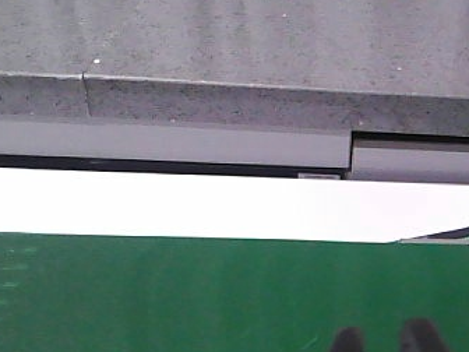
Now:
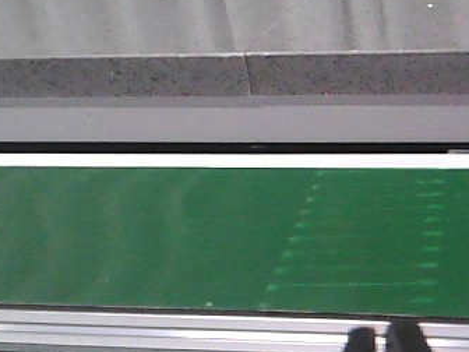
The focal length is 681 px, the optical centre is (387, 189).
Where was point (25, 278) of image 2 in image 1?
out of view
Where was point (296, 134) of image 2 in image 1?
[141, 153]
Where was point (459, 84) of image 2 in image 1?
[309, 119]
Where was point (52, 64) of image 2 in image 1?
out of view
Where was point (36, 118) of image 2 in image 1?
out of view
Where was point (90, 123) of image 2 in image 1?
out of view
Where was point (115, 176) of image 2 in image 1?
out of view
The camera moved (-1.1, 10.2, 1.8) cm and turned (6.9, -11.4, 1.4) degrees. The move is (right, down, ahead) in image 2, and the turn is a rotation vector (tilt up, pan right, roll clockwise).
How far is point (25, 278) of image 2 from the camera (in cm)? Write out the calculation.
Match in image 1: out of view, so can't triangulate
Depth by eye ≈ 35.7 cm
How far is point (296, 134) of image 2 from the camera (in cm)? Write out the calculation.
Match in image 1: (141, 153)
Lens distortion: small
With the camera's turn undone = (141, 153) rotated by (-6.9, 11.4, -1.4) degrees = (286, 239)
Parallax in y = 239 − 134 = 105 px
Pixels from centre = 239 − 189 = 50 px
Depth = (focal length × move down − pixels from centre × move ahead) ÷ parallax = (681 × 10.2 − 50 × 1.8) ÷ 105 = (6946.2 − 90) ÷ 105 = 6856.2 ÷ 105 = 65.3 cm
